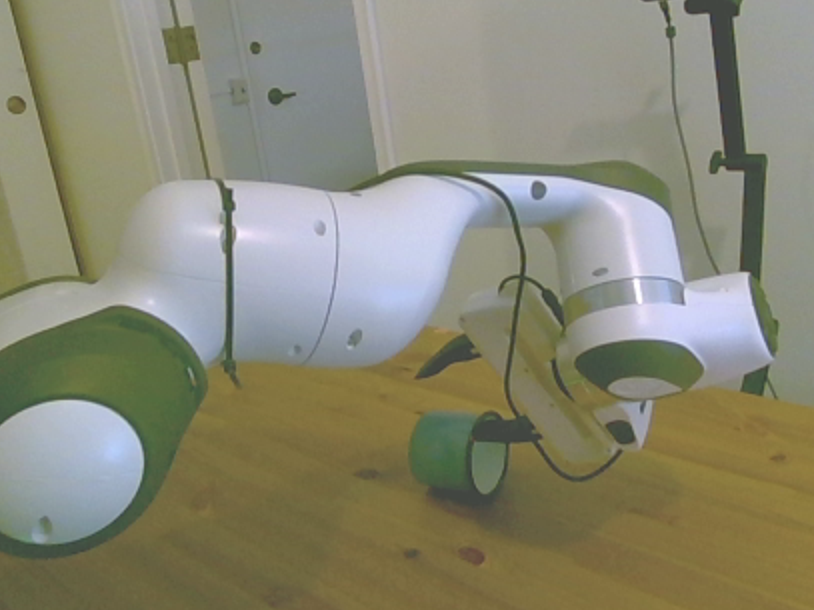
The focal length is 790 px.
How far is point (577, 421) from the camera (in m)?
0.740
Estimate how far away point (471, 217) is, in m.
0.523
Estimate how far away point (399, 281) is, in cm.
44.5
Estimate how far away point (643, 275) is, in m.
0.568
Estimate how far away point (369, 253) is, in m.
0.438
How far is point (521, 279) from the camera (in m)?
0.699
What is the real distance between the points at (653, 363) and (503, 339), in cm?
19.4
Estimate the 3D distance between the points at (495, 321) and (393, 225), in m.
0.283
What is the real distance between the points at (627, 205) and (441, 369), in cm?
28.9
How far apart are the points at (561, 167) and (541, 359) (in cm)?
21.1
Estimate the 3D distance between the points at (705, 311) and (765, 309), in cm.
5.6
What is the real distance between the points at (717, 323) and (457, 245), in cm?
21.6
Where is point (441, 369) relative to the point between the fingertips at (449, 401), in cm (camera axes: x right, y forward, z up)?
-0.9, -3.7, 4.0
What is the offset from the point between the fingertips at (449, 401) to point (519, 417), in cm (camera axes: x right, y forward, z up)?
7.0, -3.0, -0.9
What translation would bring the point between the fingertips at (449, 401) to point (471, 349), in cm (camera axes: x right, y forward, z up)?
2.0, -6.9, 6.6
